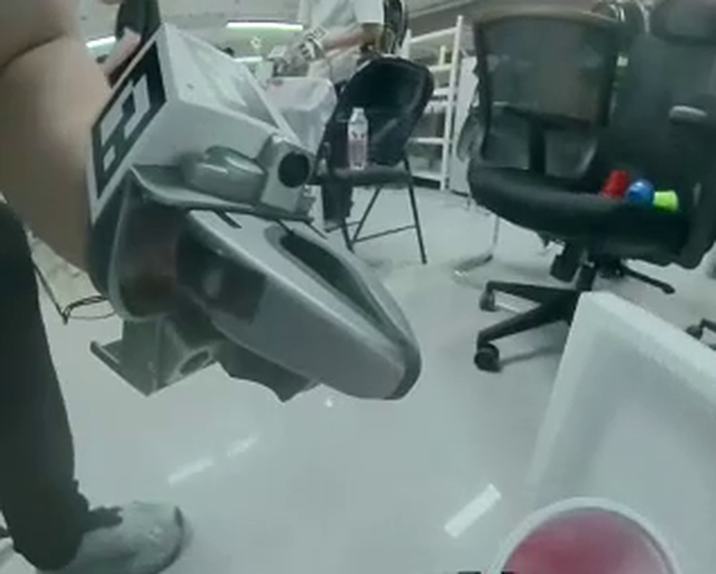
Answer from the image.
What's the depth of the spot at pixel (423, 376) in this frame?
31.5 inches
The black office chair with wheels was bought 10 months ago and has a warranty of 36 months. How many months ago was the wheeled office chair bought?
The wheeled office chair was bought 10 months ago.
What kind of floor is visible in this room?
A shiny, pale floor
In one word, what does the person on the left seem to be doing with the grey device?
Holding
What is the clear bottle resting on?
A black folding chair
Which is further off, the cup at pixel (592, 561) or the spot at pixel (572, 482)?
the spot at pixel (572, 482)
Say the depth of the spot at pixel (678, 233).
19.6 inches
